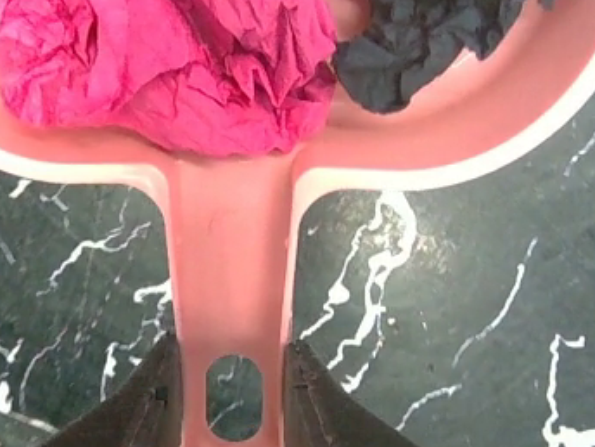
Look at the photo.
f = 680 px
Input: depth from camera for point 538,111
Round it.
Output: 13 centimeters.
Input: depth from camera for point 19,153
Round it.
Output: 13 centimeters.
Input: depth from camera for point 44,186
Round it.
Output: 22 centimeters.
Input: depth from camera for point 49,172
Round it.
Output: 13 centimeters.
Input: depth from camera for point 499,387
Round it.
Output: 25 centimeters.
Input: depth from camera for point 545,288
Round it.
Output: 24 centimeters.
Input: Could you estimate how far point 42,66 is from the camera? Round it.
Output: 12 centimeters.
Input: how far apart point 42,66 and point 49,172
Round it.
Output: 2 centimeters.
